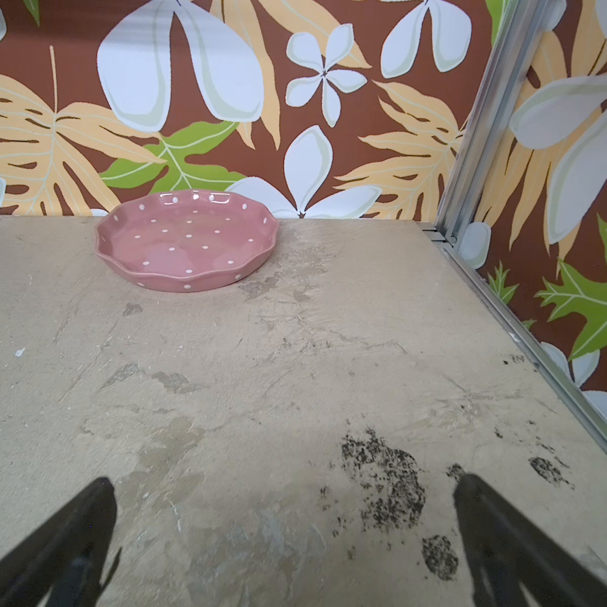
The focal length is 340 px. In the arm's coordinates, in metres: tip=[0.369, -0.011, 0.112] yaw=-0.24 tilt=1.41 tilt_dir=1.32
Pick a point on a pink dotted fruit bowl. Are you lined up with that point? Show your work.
Pink dotted fruit bowl: pixel (184, 241)
Going straight down, the gripper lands: below the image
Offset right in the image ≈ -0.103 m
Offset up in the image ≈ 0.301 m
Image right, in the arm's axes = (cos(yaw), sin(yaw)) = (cos(-0.24), sin(-0.24)) = (0.971, -0.238)
Image up, in the arm's axes = (-sin(yaw), cos(yaw)) = (0.238, 0.971)
Move = offset right × image right + offset up × image up = -0.103 × (0.971, -0.238) + 0.301 × (0.238, 0.971) = (-0.028, 0.317) m
Target = tip + move = (0.369, -0.011) + (-0.028, 0.317) = (0.341, 0.306) m
Distance to move = √((-0.028)² + 0.317²) = 0.318 m
Lined up (within 0.02 m)? 0.318 ≥ 0.02, so no
